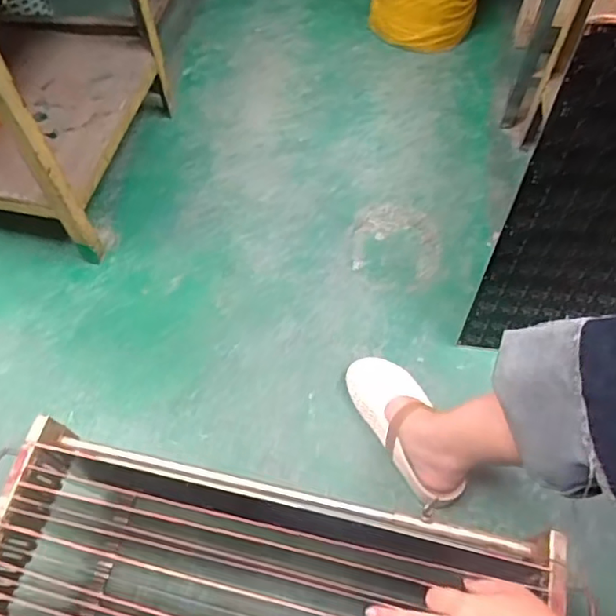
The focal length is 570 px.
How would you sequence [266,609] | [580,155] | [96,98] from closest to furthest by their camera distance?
[266,609]
[580,155]
[96,98]

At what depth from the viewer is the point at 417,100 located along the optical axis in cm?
118.8

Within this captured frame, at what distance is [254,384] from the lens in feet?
2.91

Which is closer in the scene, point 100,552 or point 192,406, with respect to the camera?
point 100,552

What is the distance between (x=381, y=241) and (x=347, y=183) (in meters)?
0.14

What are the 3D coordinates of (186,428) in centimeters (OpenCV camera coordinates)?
(-18.4, 17.8, 84.4)

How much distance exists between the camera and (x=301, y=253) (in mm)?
1003

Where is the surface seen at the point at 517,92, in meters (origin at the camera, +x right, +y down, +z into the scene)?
(0.384, -0.401, 1.085)

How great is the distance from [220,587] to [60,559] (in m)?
0.16

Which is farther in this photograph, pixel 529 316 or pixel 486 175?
pixel 486 175

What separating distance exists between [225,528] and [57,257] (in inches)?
25.11

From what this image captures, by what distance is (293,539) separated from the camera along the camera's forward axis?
1.843 feet

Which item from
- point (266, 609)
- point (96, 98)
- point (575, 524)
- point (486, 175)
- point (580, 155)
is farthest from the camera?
point (486, 175)

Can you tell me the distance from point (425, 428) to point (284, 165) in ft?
1.93

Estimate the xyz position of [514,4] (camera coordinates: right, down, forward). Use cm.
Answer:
(47.5, -71.0, 136.1)

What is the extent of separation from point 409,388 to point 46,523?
50.3 cm

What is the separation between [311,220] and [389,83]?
0.41 meters

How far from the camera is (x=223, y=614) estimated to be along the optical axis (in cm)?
52.8

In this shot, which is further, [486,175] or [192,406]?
[486,175]

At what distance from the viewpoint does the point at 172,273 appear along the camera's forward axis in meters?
0.97

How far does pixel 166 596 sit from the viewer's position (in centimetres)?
53.6

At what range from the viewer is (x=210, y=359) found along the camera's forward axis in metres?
0.91

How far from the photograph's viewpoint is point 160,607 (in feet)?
1.74
